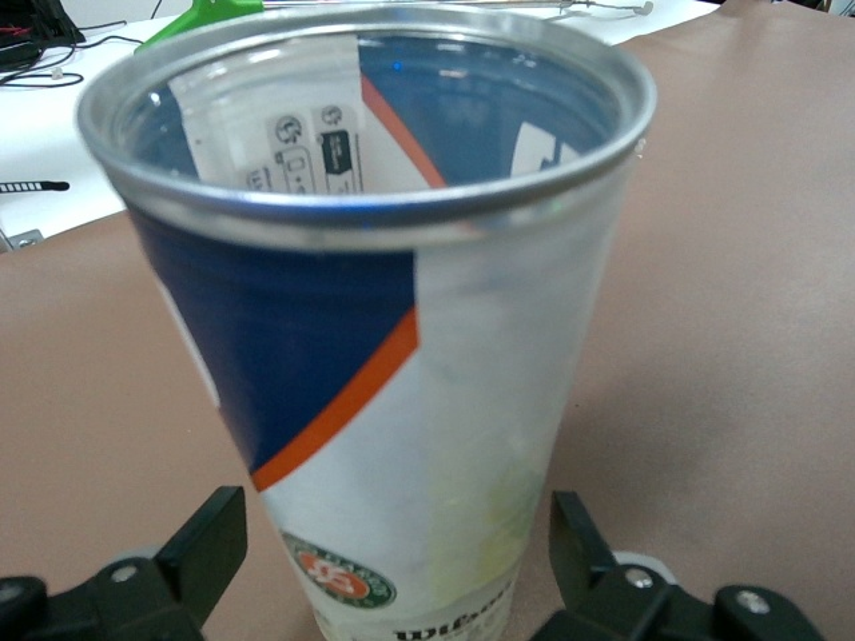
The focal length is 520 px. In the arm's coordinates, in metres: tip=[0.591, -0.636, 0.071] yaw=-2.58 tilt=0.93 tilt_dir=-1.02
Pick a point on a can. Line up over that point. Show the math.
Can: pixel (389, 335)
Where the gripper would land: (408, 609)
Error right in the picture ≈ 0.006 m (measured in the arm's xy plane; from this camera angle, the point appears left of the landing spot)
Error up in the picture ≈ -0.039 m (measured in the arm's xy plane; from this camera angle, the point appears above the landing spot)
Picture right, in the arm's axes = (cos(yaw), sin(yaw)) = (cos(-2.58), sin(-2.58)) = (-0.846, -0.533)
Picture up, in the arm's axes = (-sin(yaw), cos(yaw)) = (0.533, -0.846)
Move = error right * picture right + error up * picture up = 0.006 * (-0.846, -0.533) + (-0.039) * (0.533, -0.846) = (-0.026, 0.030) m
New position = tip + move = (0.591, -0.636) + (-0.026, 0.030) = (0.565, -0.606) m
Distance to move = sqrt((-0.026)^2 + 0.030^2) = 0.040 m
Lined up already (within 0.02 m)? 0.040 >= 0.02, so no
